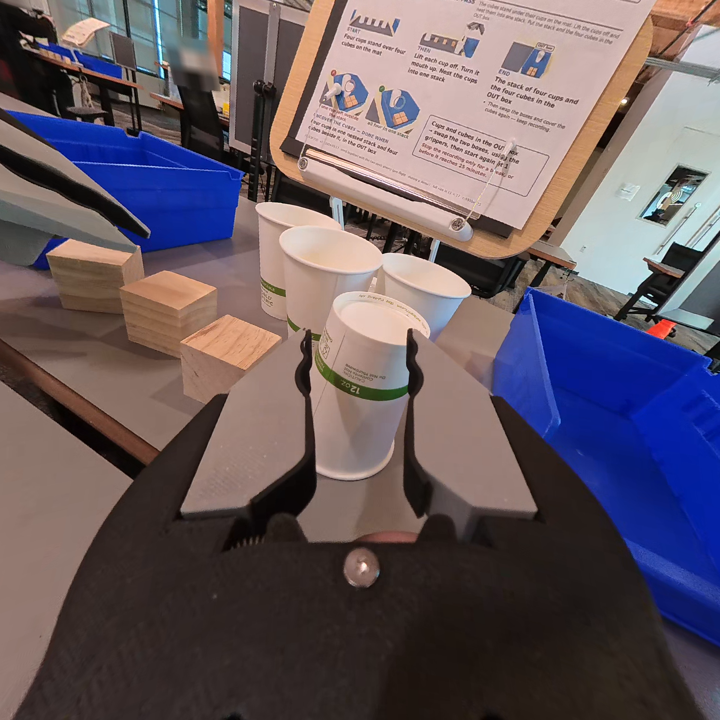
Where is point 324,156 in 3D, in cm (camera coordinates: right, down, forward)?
(-4.1, -23.5, 35.0)

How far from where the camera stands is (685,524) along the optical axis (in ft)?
0.872

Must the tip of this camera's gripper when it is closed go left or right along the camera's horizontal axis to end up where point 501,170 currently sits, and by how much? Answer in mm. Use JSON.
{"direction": "right", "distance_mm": 140}

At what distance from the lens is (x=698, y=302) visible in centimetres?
53.2

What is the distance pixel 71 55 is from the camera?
2979 mm

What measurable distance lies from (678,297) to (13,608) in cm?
84.8

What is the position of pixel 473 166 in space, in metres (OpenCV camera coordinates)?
(0.115, -0.195, 0.305)

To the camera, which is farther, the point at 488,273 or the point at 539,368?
the point at 488,273

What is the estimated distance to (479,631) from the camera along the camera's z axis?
0.043 meters

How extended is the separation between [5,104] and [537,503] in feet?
4.700

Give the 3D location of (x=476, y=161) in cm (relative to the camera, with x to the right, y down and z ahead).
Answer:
(11.7, -19.9, 30.4)

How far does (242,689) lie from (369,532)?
16.6 centimetres

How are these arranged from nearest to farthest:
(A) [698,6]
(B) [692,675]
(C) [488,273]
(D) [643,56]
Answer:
(B) [692,675] < (D) [643,56] < (C) [488,273] < (A) [698,6]

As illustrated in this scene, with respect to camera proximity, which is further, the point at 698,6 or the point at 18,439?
the point at 698,6

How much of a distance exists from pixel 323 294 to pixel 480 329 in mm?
334

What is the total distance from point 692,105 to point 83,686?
7541 mm

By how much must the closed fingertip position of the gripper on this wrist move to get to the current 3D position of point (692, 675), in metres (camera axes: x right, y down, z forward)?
(0.192, 0.197, 0.022)

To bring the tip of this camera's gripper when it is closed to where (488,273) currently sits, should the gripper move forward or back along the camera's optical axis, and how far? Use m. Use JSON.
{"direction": "forward", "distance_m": 1.677}

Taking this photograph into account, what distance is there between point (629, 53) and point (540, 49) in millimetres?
71

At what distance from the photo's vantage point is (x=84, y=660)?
0.043m

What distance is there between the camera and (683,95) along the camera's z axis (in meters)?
4.401

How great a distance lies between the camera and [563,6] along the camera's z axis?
27.0 cm

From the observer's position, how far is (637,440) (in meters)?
0.354

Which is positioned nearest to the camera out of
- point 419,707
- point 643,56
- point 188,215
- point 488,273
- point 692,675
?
point 419,707

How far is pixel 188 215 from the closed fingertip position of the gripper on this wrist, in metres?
0.400

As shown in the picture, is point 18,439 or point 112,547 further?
point 18,439

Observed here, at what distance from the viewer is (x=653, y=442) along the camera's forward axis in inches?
13.58
